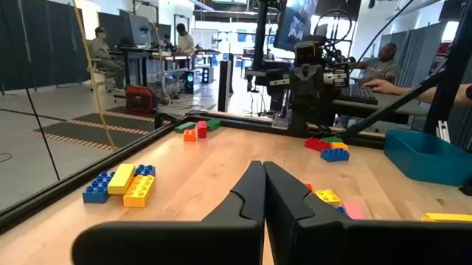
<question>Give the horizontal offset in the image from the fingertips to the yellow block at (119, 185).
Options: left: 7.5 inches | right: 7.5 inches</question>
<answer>left: 7.5 inches</answer>
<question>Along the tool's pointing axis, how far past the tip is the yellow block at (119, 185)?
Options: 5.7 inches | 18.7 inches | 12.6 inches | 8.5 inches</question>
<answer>8.5 inches</answer>
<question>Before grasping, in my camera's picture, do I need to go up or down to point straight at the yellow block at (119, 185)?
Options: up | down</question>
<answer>down</answer>
